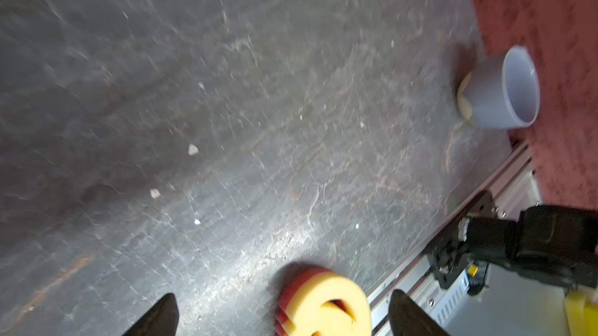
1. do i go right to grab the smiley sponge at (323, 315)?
yes
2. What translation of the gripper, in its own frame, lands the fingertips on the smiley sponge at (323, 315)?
right: 0.041 m; down: 0.139 m; forward: 0.088 m
